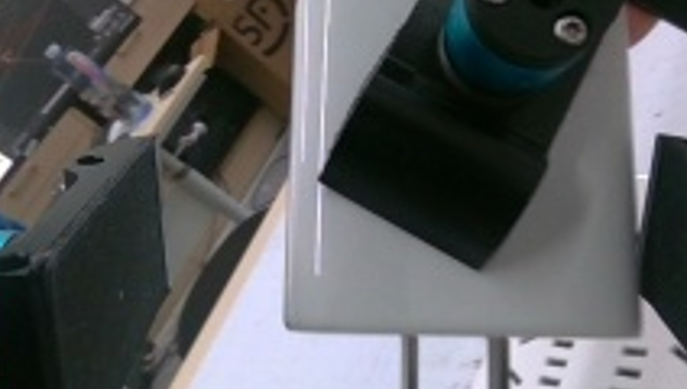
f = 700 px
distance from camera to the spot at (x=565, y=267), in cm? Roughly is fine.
11 cm
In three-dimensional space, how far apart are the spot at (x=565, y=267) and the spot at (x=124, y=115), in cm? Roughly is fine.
165 cm
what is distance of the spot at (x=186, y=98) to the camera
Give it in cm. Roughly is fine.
158 cm
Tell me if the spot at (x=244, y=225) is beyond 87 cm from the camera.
yes
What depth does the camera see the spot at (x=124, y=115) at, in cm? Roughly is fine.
165 cm
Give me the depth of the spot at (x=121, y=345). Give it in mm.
87 mm
